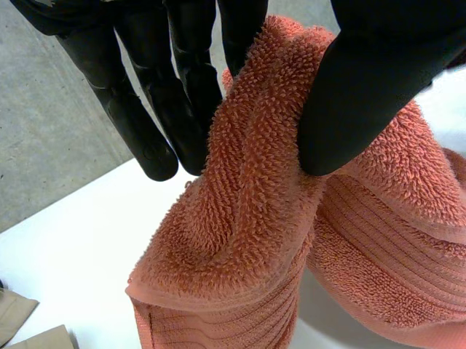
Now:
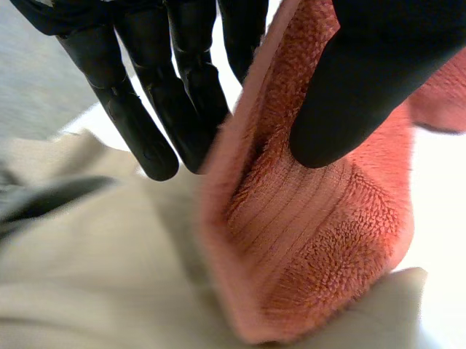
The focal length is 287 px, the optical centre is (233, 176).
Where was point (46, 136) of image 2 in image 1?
out of view
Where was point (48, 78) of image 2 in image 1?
out of view
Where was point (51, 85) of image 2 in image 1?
out of view
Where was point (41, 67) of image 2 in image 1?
out of view
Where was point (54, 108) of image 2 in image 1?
out of view
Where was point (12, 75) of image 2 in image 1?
out of view
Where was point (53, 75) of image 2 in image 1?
out of view
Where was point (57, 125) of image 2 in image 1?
out of view
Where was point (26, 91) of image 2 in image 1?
out of view
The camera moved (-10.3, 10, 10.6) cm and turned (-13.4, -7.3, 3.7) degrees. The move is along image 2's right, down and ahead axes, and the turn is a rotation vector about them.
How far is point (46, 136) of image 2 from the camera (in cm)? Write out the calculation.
Match in image 1: out of view, so can't triangulate
Depth ≈ 53.1 cm
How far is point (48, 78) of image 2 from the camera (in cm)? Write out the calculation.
Match in image 1: out of view, so can't triangulate
Depth ≈ 49.4 cm
